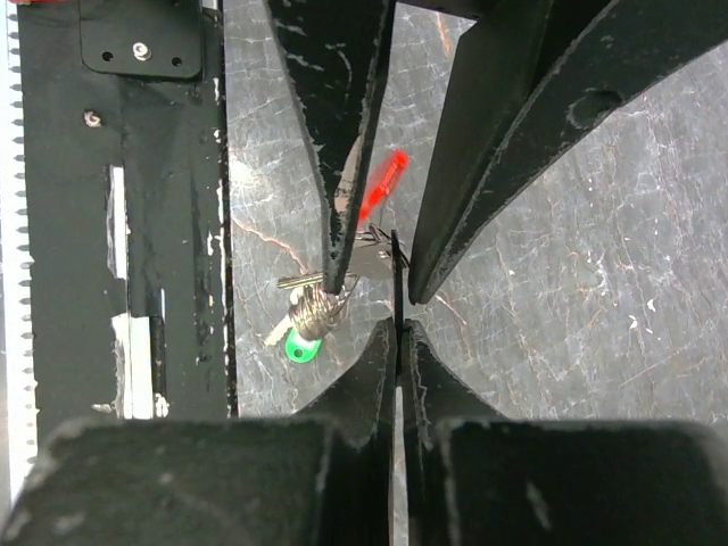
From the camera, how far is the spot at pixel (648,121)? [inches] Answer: about 16.4 in
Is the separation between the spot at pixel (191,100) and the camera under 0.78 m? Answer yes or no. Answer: yes
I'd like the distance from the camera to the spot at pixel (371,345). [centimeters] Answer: about 12.0 cm
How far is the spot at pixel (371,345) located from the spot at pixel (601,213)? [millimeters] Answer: about 355 mm
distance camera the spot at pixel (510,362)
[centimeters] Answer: about 38.5 cm
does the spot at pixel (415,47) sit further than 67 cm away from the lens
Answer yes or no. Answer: no
